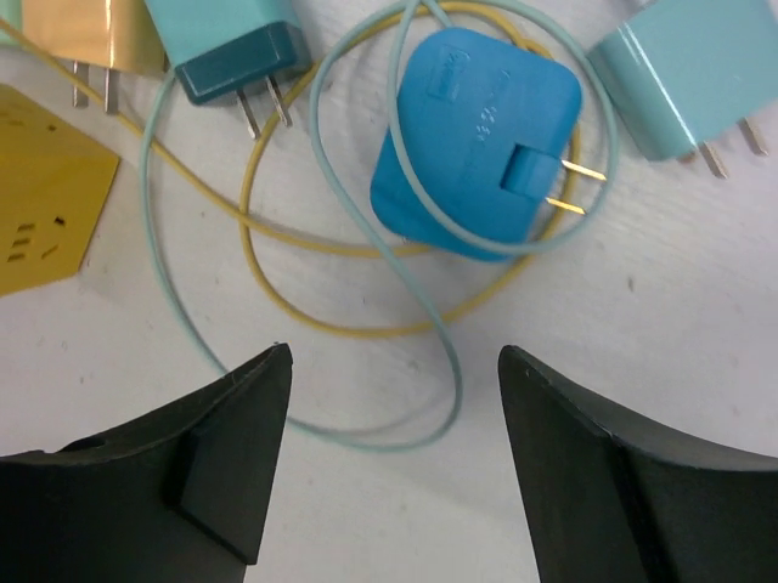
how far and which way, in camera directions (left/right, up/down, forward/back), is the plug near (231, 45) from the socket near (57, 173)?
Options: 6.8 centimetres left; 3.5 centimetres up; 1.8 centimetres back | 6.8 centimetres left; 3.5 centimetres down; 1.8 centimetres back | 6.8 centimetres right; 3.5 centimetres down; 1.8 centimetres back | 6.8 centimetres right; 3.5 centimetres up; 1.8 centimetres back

6.8 centimetres right; 3.5 centimetres up; 1.8 centimetres back

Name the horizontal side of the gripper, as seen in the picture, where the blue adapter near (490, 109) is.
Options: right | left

right

